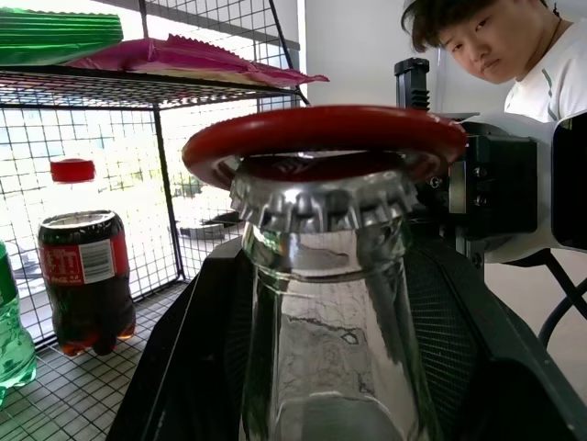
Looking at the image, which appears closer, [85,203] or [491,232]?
[491,232]

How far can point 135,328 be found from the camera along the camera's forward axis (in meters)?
0.327

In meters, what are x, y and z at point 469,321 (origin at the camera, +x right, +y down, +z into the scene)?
(0.029, 0.017, 0.061)

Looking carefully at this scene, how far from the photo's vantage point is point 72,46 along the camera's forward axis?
5.32 inches

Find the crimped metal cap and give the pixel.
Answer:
[321,197]

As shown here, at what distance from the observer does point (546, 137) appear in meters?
0.127

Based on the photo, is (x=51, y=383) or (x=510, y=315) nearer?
(x=510, y=315)

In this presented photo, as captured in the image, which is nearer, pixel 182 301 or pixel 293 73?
pixel 182 301

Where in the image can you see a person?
[499,46]

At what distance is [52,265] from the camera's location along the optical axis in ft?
0.871

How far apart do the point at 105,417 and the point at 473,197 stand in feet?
0.851

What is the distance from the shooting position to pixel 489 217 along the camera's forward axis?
0.397ft

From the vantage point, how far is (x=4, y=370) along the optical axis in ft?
0.785

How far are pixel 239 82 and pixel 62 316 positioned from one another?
0.226 metres

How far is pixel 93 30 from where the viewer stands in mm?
136

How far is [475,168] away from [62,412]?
0.290 metres

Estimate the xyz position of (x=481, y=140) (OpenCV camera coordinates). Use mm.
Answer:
(62, -26, 119)

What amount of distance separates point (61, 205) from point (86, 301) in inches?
3.01

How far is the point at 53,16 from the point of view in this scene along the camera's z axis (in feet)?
0.422
